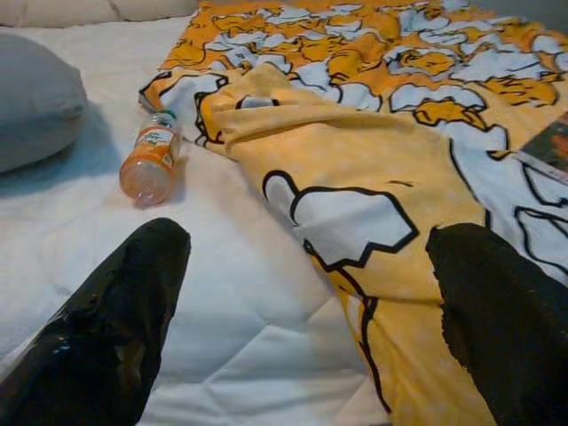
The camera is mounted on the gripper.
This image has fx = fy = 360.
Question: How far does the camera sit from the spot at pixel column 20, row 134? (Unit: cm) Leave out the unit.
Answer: 40.3

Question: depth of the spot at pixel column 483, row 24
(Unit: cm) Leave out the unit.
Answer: 88.6

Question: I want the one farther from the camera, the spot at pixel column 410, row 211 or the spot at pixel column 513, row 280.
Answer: spot at pixel column 410, row 211

